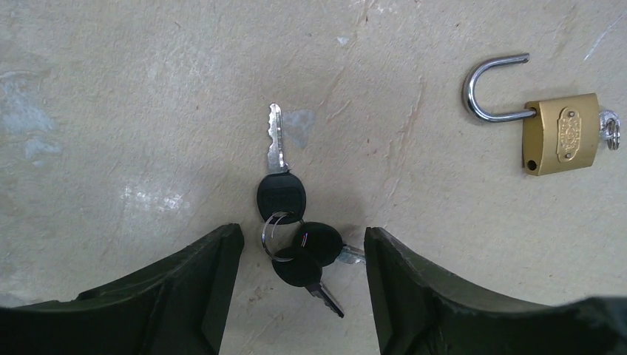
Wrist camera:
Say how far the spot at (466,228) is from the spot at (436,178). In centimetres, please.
3.5 cm
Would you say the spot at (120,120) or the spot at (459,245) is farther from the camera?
the spot at (459,245)
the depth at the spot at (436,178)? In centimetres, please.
16.0 cm
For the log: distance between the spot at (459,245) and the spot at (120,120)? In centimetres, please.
17.5 cm
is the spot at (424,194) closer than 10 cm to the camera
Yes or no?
no
